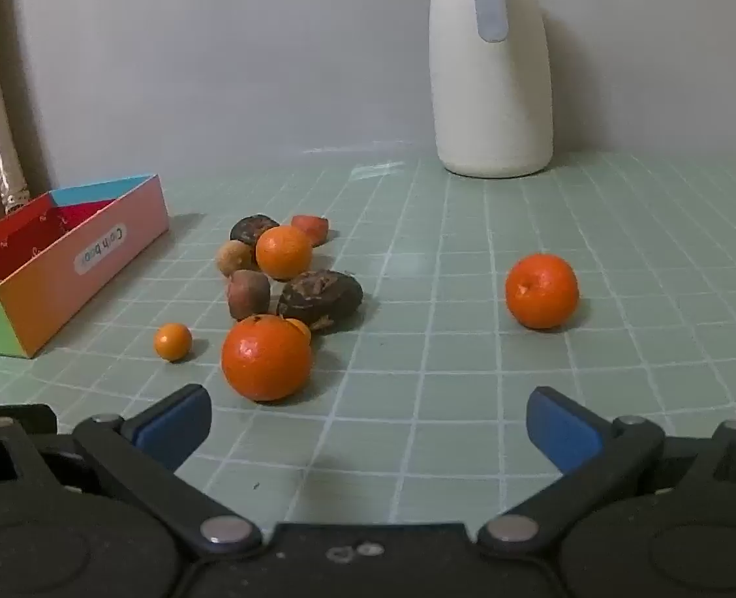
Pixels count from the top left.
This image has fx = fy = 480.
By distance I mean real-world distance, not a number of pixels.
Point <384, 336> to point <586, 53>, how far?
about 18.3 inches

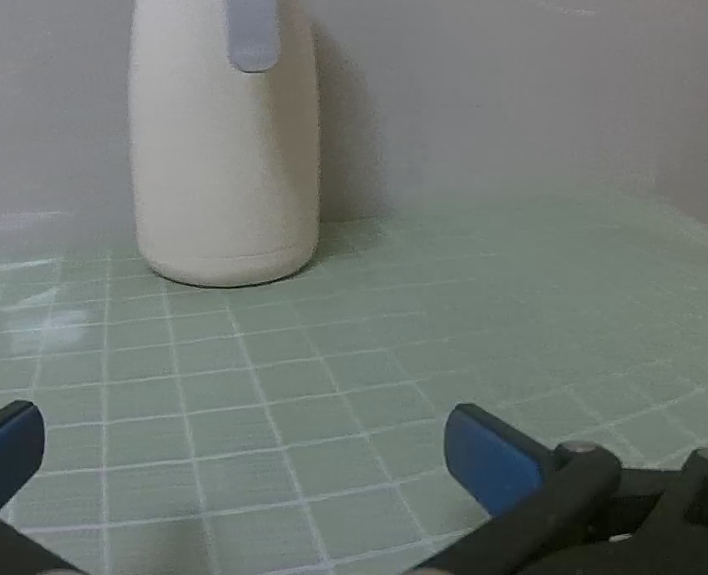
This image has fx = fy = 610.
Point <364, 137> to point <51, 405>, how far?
about 13.9 inches

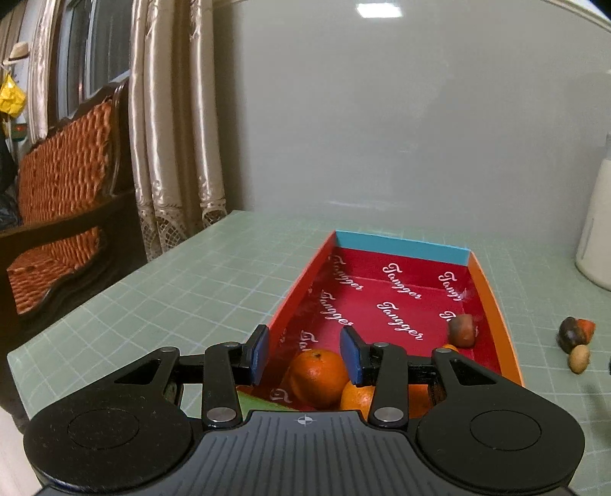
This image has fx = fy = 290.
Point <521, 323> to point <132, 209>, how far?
about 31.2 inches

